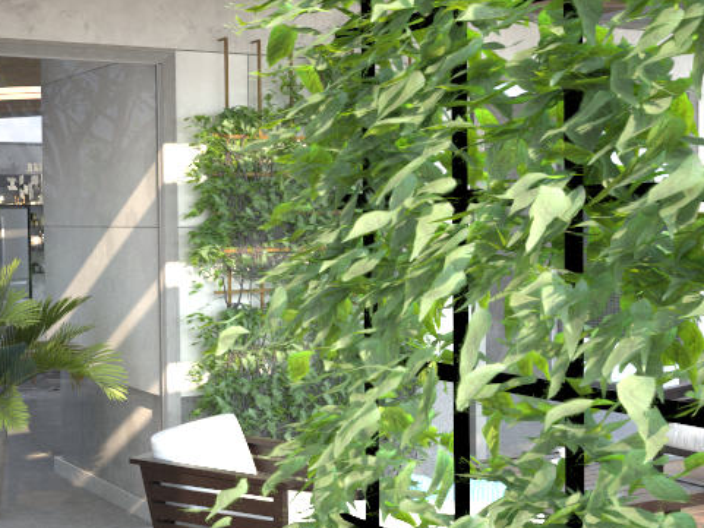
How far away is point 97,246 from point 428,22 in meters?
5.59

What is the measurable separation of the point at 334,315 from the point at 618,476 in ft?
1.74

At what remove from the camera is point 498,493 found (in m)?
4.51

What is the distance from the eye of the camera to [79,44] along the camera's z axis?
22.4 ft

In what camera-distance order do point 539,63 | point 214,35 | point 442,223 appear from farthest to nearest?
point 214,35 → point 442,223 → point 539,63

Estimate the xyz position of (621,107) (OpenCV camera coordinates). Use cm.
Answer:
(26, -15, 124)

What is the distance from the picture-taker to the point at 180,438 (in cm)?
599

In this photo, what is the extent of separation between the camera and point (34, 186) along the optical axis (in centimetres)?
676

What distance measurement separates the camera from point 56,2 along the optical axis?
673 centimetres

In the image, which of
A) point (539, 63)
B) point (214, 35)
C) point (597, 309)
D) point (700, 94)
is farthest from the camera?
point (214, 35)

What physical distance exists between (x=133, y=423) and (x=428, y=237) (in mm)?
5872

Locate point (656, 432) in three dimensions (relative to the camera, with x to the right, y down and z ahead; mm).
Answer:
(269, 149, 1141)

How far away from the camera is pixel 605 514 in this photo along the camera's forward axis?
1.23 meters

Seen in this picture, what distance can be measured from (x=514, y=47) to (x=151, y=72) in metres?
2.45

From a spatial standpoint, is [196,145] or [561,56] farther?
[196,145]

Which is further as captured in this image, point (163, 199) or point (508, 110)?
point (163, 199)

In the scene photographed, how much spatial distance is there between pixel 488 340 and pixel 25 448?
118 inches

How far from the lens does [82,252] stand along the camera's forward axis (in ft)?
22.6

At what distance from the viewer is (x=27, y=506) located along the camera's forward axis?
6.78 meters

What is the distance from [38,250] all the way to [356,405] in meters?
5.52

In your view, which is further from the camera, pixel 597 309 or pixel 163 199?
pixel 163 199

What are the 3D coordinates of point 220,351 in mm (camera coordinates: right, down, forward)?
(-161, 107, 1590)

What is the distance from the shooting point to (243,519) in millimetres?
5683
